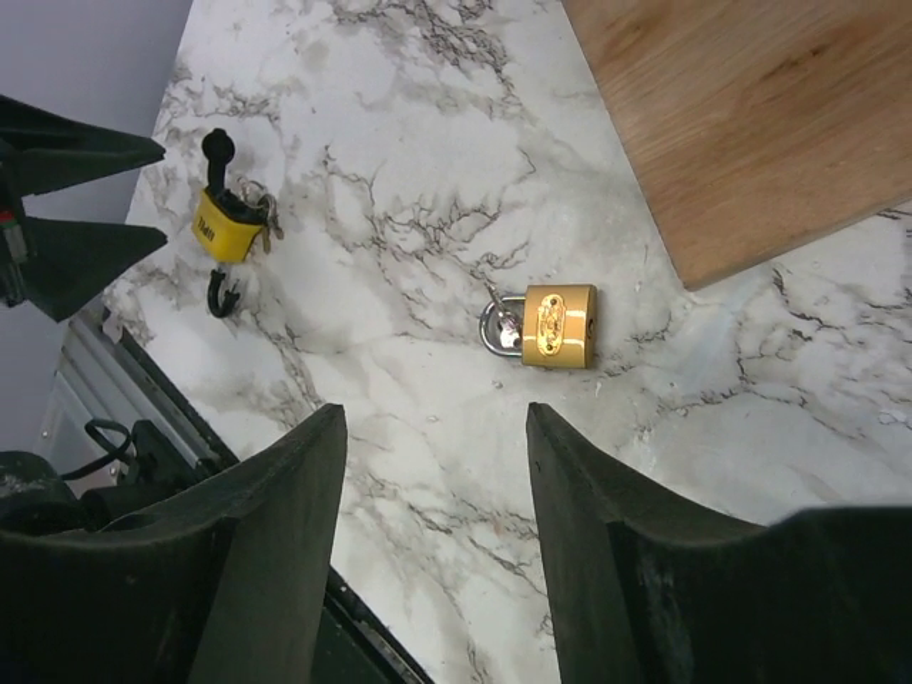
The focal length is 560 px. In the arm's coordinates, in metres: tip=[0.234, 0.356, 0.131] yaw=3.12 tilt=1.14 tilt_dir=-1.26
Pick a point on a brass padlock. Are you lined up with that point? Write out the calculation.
Brass padlock: pixel (552, 335)
Where the gripper would land if lowered straight down: (601, 424)
Error right in the image ≈ -0.015 m
Error up in the image ≈ 0.039 m
Image right, in the arm's axes = (cos(yaw), sin(yaw)) = (cos(3.12), sin(3.12)) = (-1.000, 0.022)
Image up, in the arm's axes = (-sin(yaw), cos(yaw)) = (-0.022, -1.000)
Move = error right × image right + error up × image up = -0.015 × (-1.000, 0.022) + 0.039 × (-0.022, -1.000) = (0.014, -0.039) m
New position = tip + move = (0.234, 0.356) + (0.014, -0.039) = (0.248, 0.317) m
Length of the move = √(0.014² + (-0.039)²) = 0.041 m
Lined up (within 0.02 m)? 0.041 ≥ 0.02, so no
